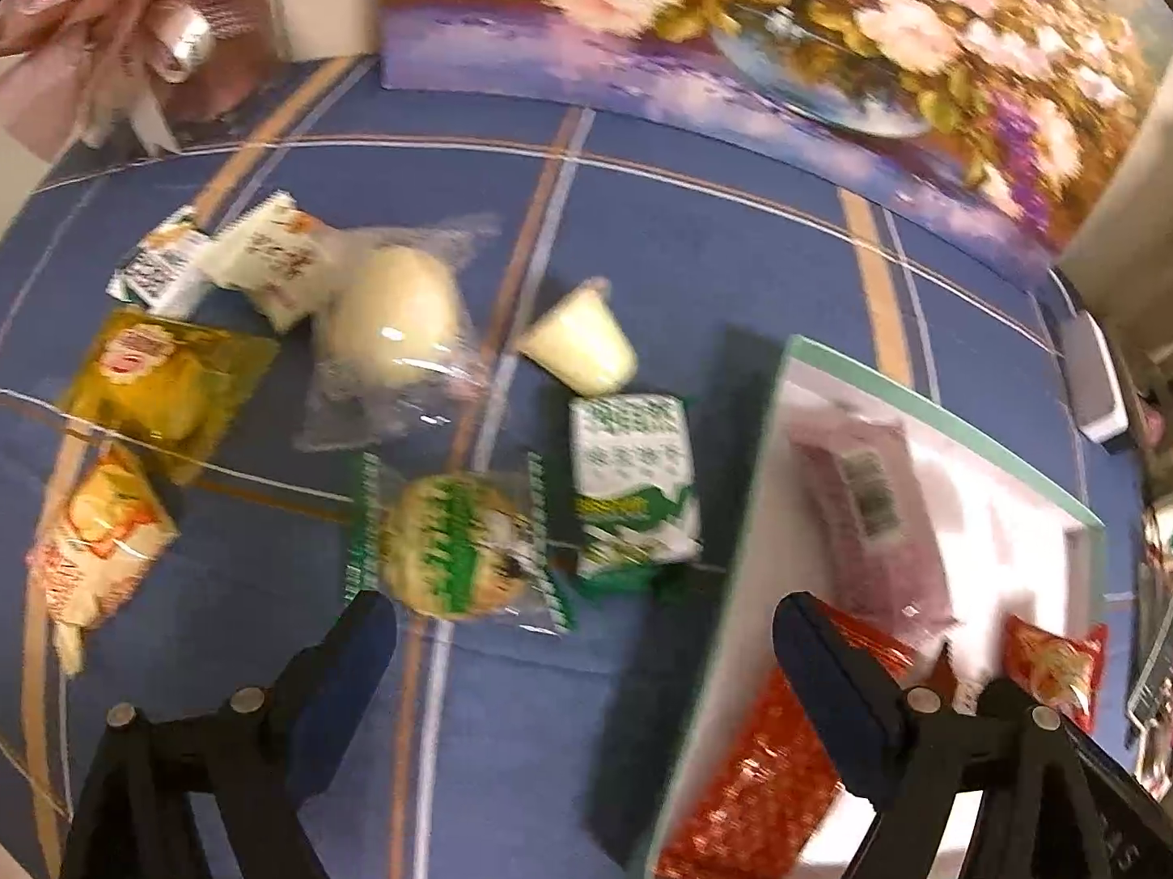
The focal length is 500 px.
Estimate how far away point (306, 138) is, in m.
0.25
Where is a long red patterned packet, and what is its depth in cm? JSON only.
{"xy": [774, 789], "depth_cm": 14.2}
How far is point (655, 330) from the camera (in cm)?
22.0
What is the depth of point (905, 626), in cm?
15.4
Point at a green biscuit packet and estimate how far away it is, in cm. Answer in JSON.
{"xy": [630, 442], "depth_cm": 17.4}
